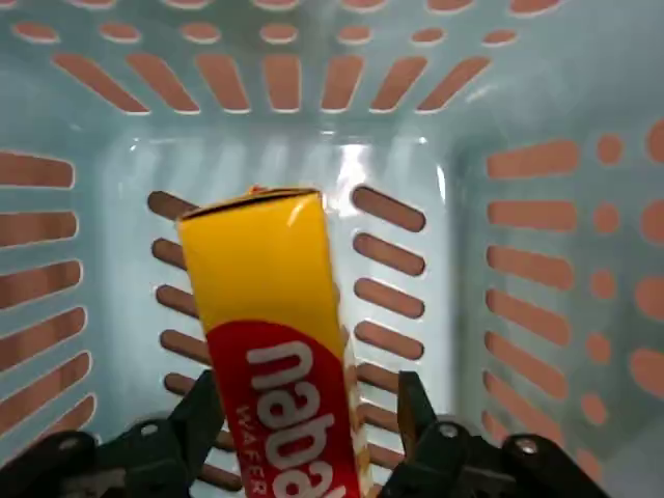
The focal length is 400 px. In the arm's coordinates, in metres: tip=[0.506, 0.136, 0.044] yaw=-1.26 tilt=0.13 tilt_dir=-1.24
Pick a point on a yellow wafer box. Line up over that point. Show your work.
Yellow wafer box: pixel (270, 342)
Going straight down, the gripper lands at: (312, 385)
Error right in the image ≈ -0.012 m
Error up in the image ≈ 0.037 m
Image right, in the arm's axes = (cos(yaw), sin(yaw)) = (cos(-1.26), sin(-1.26)) = (0.306, -0.952)
Image up, in the arm's axes = (-sin(yaw), cos(yaw)) = (0.952, 0.306)
Move = error right × image right + error up × image up = -0.012 × (0.306, -0.952) + 0.037 × (0.952, 0.306) = (0.032, 0.023) m
Goal = tip + move = (0.506, 0.136) + (0.032, 0.023) = (0.538, 0.159) m
Length of the move = √(0.032² + 0.023²) = 0.039 m
Lined up before the move (within 0.02 m)? 0.039 ≥ 0.02, so no
